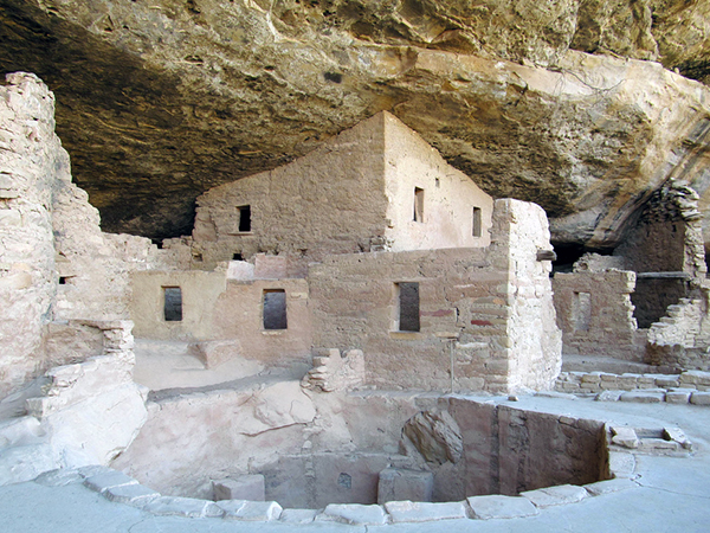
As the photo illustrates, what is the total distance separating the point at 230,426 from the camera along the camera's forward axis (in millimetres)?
6816

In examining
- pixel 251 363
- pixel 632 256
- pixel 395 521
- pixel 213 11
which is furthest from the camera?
pixel 632 256

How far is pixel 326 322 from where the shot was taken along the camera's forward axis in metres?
7.98

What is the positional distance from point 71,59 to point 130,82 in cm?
76

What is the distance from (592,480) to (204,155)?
25.6 ft

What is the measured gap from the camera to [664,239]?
1245 centimetres

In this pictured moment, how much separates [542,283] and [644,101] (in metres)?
4.74

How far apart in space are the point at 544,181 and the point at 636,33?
315 cm

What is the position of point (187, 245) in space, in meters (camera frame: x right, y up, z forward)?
(-3.26, 0.40, 10.65)

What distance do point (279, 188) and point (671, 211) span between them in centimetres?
865

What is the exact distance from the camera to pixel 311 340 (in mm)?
8077

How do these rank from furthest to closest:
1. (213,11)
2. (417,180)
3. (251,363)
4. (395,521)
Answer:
(417,180) → (251,363) → (213,11) → (395,521)

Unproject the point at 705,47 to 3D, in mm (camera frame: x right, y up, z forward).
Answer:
(6842, 4256, 10573)

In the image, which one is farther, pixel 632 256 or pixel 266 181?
pixel 632 256

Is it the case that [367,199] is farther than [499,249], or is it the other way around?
[367,199]

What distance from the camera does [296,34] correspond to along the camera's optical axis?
7113mm

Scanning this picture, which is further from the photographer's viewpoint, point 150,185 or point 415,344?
point 150,185

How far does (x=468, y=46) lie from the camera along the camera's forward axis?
810 cm

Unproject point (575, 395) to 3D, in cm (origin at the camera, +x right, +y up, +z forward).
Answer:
(268, -156, 660)

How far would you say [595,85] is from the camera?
9249 millimetres

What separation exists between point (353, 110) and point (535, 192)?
5.11 meters

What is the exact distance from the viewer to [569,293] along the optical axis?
427 inches

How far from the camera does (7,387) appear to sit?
203 inches
